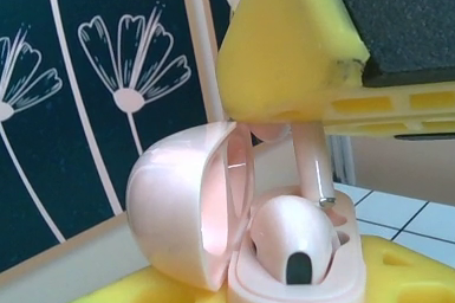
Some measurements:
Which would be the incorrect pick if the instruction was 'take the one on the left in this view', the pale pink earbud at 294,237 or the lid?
the pale pink earbud
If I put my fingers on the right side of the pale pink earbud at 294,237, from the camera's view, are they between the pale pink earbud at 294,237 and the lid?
no
